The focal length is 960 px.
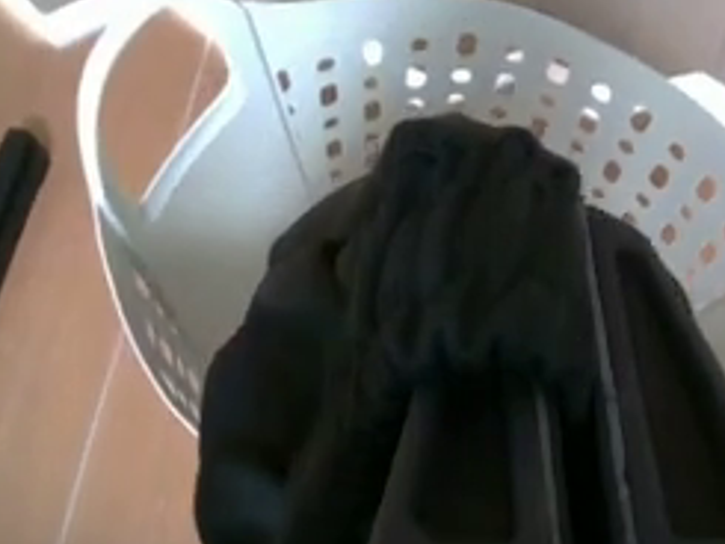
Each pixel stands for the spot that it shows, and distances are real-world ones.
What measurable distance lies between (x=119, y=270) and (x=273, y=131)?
0.188m

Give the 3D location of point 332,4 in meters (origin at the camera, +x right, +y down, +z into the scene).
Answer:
(-0.016, -0.174, 0.636)

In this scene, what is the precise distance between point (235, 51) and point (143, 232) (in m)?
0.129

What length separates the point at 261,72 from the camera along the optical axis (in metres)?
0.657

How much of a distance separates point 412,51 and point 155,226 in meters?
0.222

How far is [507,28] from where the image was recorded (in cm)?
67.3

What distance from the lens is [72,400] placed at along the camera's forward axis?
0.868m

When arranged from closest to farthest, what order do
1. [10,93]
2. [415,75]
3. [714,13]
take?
[415,75], [714,13], [10,93]

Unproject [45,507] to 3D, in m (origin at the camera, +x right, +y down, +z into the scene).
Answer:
(-0.255, 0.193, 0.829)

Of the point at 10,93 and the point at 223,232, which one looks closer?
the point at 223,232

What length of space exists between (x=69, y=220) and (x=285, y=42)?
0.379m

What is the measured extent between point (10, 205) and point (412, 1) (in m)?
0.456

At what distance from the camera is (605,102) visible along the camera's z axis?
0.689 meters

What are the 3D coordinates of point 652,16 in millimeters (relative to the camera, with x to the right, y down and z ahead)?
(276, -242, 888)

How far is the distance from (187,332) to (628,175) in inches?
13.39

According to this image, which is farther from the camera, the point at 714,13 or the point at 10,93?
the point at 10,93

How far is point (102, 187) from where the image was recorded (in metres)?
0.551

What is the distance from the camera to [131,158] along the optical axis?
0.969 metres

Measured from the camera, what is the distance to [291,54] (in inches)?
26.04

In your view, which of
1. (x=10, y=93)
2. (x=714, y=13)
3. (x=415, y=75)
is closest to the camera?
(x=415, y=75)

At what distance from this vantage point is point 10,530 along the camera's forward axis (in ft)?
2.693

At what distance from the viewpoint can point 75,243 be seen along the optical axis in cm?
93.2
